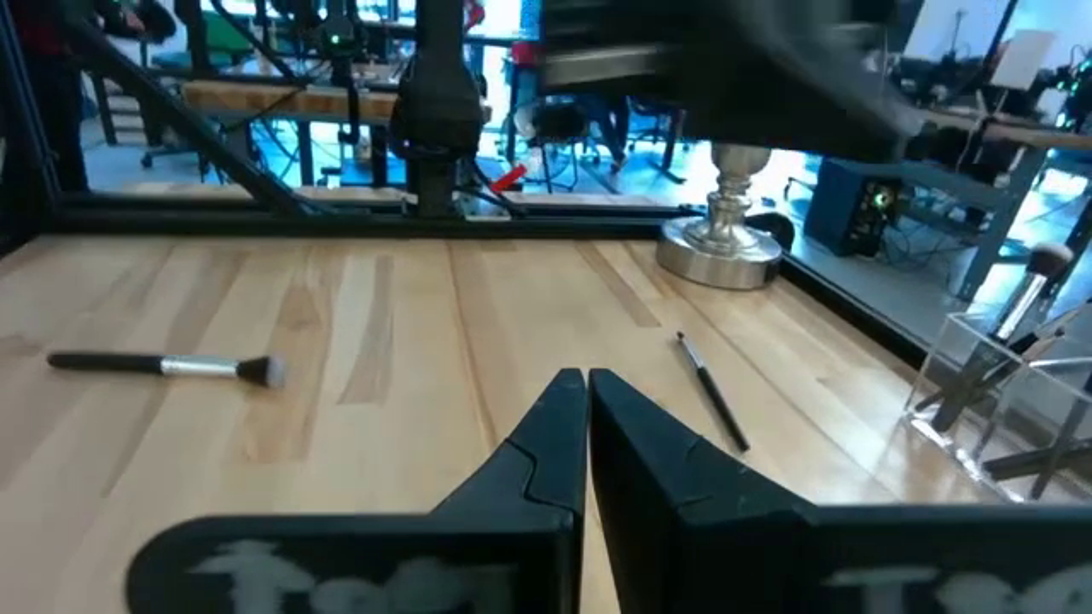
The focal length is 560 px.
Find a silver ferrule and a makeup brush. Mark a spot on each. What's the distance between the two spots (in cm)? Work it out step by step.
Silver ferrule: pixel (180, 365), depth ≈ 34.2 cm
Makeup brush: pixel (260, 372), depth ≈ 34.2 cm
Gap in the image plane ≈ 5.1 cm
Depth gap = 34.2 − 34.2 = 0.0 cm
Distance = √(gap in the image plane² + depth gap²) = √(5.1² + 0.0²) = 5.1 cm
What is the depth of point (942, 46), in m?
3.22
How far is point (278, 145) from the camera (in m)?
2.39
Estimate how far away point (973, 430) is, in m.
0.34
